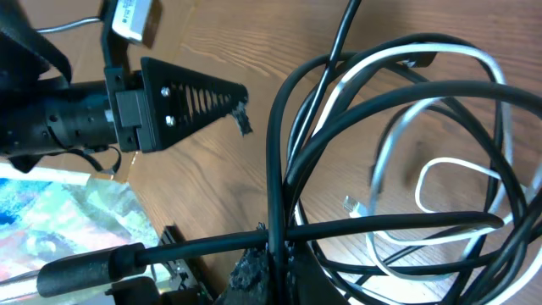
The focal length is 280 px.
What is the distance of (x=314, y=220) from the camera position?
383mm

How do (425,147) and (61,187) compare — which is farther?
(61,187)

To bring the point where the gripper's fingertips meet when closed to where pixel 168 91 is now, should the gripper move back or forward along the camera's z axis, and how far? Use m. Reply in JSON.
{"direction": "forward", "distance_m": 0.096}

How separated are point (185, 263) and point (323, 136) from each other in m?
0.507

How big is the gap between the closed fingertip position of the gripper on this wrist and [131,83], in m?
0.165

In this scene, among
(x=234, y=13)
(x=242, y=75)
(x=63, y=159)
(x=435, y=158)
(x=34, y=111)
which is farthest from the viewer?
(x=63, y=159)

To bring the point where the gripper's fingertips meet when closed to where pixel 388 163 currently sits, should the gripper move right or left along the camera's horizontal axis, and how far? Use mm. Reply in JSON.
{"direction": "right", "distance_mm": 144}

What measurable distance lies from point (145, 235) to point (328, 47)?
3.061 ft

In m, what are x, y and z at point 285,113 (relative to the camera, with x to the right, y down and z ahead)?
(0.029, -0.062, 0.460)

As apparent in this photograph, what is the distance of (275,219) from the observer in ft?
0.279

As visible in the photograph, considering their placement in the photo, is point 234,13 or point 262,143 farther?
point 234,13

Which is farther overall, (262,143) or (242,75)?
(242,75)

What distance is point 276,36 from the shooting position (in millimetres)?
520

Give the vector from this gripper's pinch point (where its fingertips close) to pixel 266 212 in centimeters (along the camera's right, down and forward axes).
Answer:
(-0.3, 6.4, 35.1)

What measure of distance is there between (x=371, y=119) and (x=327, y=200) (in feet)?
0.399

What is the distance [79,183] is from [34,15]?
447 mm

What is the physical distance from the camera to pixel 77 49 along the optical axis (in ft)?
2.235

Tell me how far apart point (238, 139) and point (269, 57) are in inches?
6.58

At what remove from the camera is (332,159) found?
0.384 meters

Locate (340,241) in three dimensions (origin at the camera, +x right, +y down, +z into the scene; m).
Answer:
(0.092, 0.115, 0.352)

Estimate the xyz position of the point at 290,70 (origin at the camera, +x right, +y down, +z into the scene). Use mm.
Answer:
(37, -139, 477)

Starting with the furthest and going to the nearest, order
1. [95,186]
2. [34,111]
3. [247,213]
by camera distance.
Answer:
1. [95,186]
2. [247,213]
3. [34,111]

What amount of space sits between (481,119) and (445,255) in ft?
0.463

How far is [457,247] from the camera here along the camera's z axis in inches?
10.49

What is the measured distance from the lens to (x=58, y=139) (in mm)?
211

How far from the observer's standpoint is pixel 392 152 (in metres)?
0.326

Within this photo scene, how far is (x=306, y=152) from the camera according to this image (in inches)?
3.86
